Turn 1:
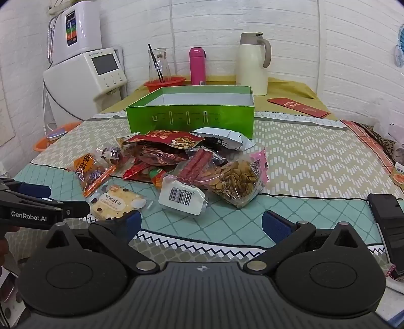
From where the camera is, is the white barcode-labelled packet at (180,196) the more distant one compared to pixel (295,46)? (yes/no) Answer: no
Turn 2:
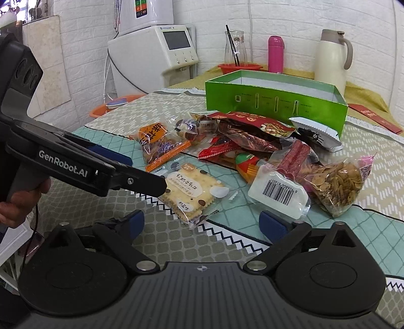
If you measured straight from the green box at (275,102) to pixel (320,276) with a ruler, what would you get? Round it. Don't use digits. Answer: thirty-two centimetres
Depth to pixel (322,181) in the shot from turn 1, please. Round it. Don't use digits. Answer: twenty-five centimetres
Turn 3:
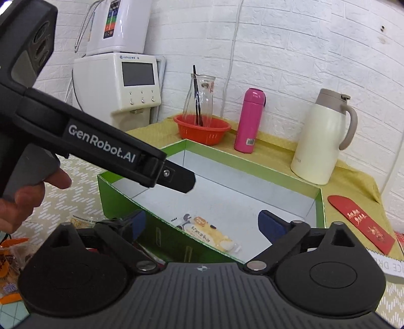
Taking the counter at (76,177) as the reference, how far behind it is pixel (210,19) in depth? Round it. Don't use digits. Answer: twenty-six centimetres
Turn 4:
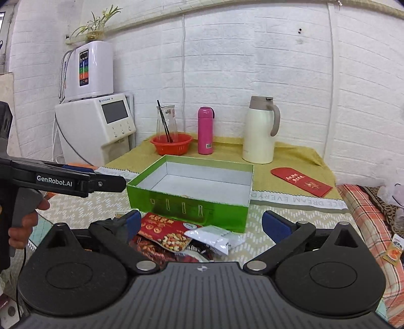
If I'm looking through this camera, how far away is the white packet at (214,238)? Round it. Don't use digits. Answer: thirty centimetres
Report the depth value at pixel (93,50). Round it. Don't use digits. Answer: sixty-five centimetres
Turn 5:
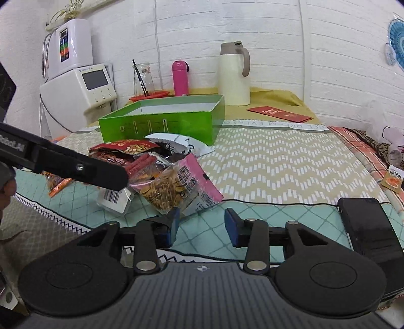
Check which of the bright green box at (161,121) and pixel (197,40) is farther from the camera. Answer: pixel (197,40)
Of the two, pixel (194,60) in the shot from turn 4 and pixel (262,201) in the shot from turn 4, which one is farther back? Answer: pixel (194,60) in the shot from turn 4
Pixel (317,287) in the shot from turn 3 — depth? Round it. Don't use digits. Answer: four centimetres
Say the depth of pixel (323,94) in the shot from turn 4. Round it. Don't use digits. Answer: sixty-five centimetres
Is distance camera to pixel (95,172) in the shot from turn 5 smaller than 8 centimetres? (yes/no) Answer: no
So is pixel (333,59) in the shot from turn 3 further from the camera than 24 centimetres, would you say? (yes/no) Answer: yes
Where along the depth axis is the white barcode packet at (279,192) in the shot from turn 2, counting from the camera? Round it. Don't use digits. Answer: sixteen centimetres
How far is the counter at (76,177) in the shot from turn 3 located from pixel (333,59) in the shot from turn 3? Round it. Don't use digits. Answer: seventy-seven centimetres
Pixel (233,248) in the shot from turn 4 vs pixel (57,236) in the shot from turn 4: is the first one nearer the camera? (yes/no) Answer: no
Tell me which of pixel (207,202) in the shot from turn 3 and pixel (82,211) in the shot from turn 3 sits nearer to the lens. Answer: pixel (82,211) in the shot from turn 3
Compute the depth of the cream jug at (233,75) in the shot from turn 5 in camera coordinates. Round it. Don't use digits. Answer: sixty-six centimetres
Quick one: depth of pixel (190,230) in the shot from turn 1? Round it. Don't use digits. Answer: twenty centimetres
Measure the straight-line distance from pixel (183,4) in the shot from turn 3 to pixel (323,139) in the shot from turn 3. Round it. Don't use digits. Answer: seventy-six centimetres
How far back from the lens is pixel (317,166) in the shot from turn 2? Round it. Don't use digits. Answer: twenty centimetres
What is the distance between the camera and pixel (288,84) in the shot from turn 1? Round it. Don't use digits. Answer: seventy-two centimetres
